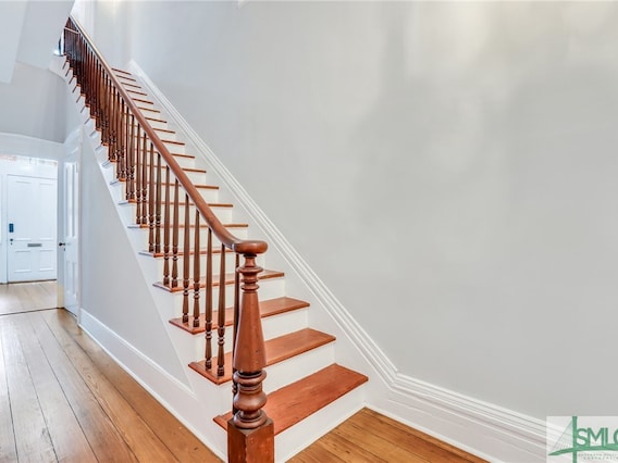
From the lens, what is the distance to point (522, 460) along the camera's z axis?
1436 mm

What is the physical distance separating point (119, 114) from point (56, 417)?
2234 mm

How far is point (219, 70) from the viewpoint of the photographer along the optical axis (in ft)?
10.5

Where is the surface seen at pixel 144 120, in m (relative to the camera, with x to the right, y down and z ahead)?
(-1.09, -0.74, 2.19)

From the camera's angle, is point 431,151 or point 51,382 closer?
point 431,151

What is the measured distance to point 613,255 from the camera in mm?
1263

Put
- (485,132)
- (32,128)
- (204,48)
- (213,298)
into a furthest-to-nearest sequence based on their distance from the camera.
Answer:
(32,128), (204,48), (213,298), (485,132)

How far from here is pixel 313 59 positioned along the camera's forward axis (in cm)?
233

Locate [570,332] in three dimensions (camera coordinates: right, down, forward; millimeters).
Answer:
(1072, 412, 1356)

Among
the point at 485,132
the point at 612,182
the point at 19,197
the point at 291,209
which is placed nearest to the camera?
the point at 612,182

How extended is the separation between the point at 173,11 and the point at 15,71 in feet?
6.49

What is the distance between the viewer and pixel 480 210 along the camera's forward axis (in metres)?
1.58

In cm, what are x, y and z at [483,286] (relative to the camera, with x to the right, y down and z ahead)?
(84, 26, 158)

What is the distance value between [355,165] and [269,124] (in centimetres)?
96

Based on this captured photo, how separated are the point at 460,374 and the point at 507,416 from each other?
24 cm

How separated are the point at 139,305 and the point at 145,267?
0.99 ft

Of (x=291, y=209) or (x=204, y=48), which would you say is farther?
(x=204, y=48)

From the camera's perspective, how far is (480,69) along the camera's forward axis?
5.14 feet

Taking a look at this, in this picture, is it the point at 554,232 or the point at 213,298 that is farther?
the point at 213,298

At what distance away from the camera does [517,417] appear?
4.81 feet

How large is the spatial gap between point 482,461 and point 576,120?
60.5 inches

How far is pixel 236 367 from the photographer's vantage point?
1.27 meters

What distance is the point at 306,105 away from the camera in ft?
7.84
